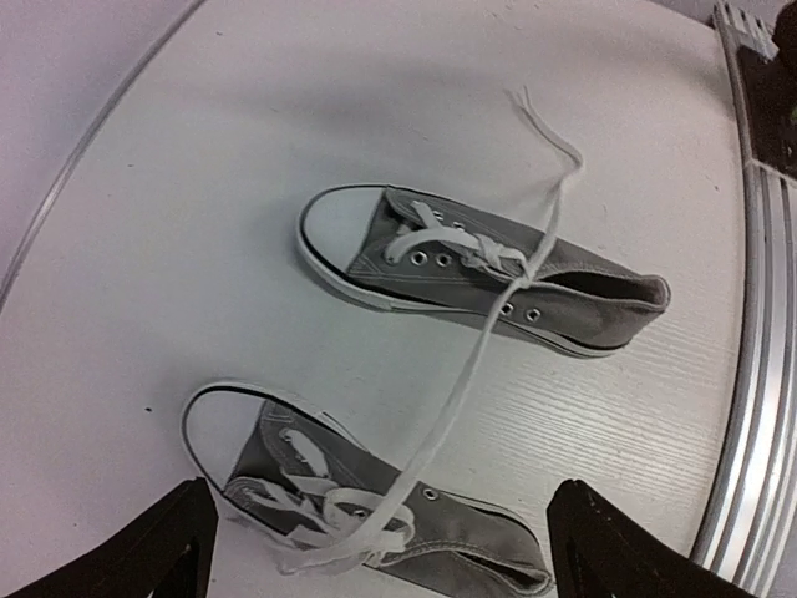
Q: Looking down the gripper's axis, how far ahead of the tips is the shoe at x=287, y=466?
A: 9.7 cm
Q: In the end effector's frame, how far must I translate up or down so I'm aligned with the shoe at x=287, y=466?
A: Down 10.0 cm
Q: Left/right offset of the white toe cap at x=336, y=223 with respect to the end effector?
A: Left 3.5 cm
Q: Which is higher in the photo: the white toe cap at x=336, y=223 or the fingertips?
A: The white toe cap at x=336, y=223
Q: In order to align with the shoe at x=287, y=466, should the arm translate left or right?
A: Left
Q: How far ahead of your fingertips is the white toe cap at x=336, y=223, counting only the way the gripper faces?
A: 21.1 cm
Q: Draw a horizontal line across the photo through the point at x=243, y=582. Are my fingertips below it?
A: No
